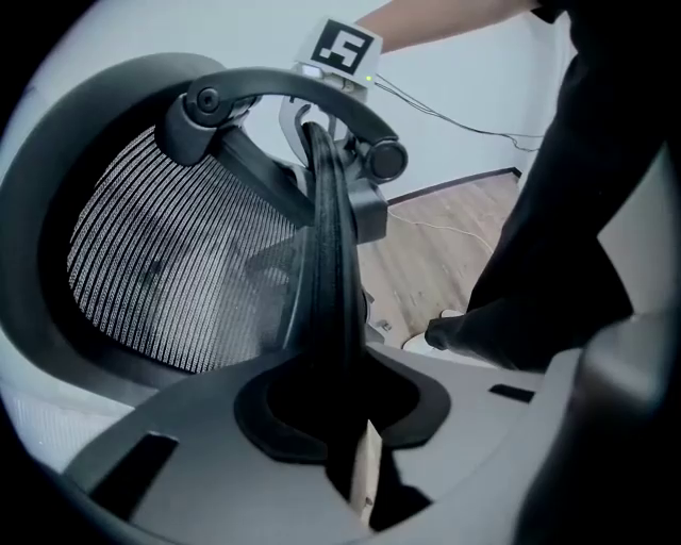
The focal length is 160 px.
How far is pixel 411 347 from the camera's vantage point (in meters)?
0.837

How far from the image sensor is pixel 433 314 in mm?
914

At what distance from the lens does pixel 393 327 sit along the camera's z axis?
0.958 meters
